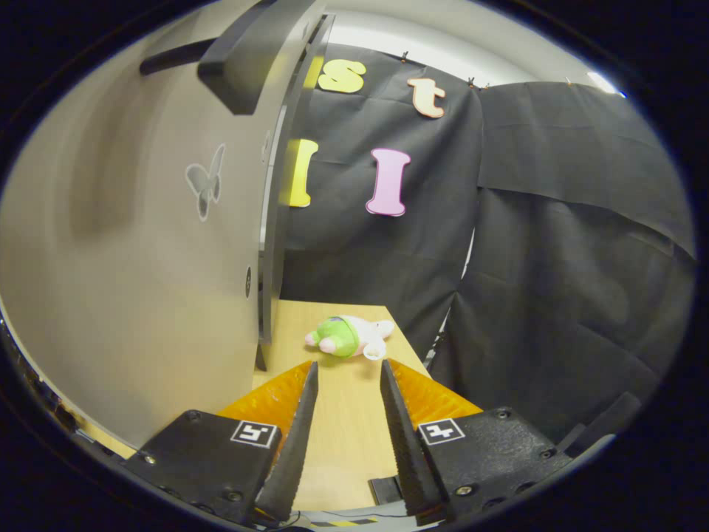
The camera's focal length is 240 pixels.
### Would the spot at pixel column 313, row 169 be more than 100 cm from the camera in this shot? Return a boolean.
False

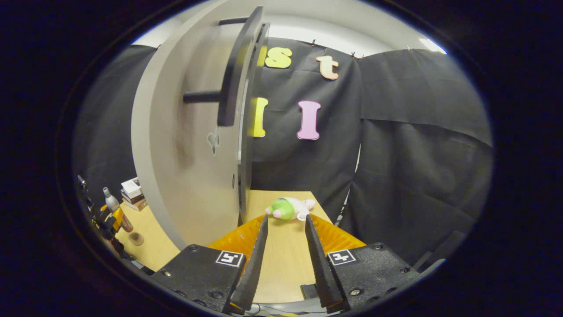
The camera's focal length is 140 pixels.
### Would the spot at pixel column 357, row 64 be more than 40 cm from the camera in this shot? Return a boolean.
True

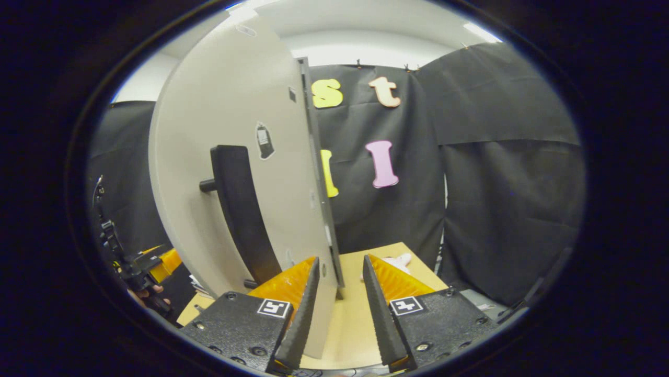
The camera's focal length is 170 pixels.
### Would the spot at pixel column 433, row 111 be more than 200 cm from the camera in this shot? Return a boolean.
False

